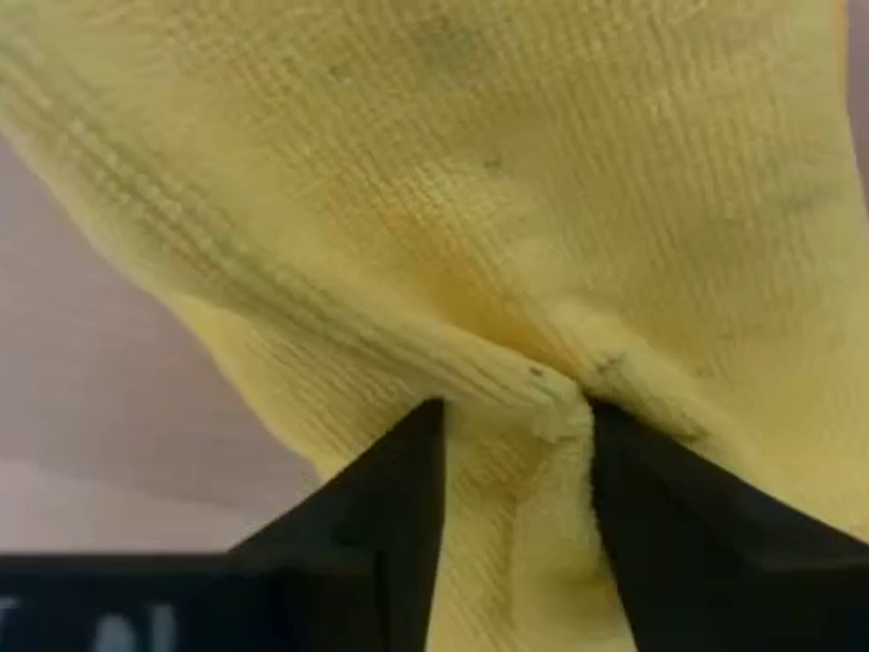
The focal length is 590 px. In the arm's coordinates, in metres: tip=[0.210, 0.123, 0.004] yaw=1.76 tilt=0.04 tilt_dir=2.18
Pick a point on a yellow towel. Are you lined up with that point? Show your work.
Yellow towel: at (563, 392)
Spot straight below the gripper: (532, 428)
Gap right in the image ~ 0.004 m
Gap up in the image ~ 0.011 m
Image right, in the arm's axes = (cos(yaw), sin(yaw)) = (cos(1.76), sin(1.76)) = (-0.188, 0.982)
Image up, in the arm's axes = (-sin(yaw), cos(yaw)) = (-0.982, -0.188)
Move = gap right * image right + gap up * image up = 0.004 * (-0.188, 0.982) + 0.011 * (-0.982, -0.188) = (-0.012, 0.002) m
Target = tip + move = (0.210, 0.123) + (-0.012, 0.002) = (0.198, 0.125) m
Distance to move = sqrt((-0.012)**2 + 0.002**2) = 0.012 m
Lined up (within 0.02 m)? 0.012 < 0.02, so yes
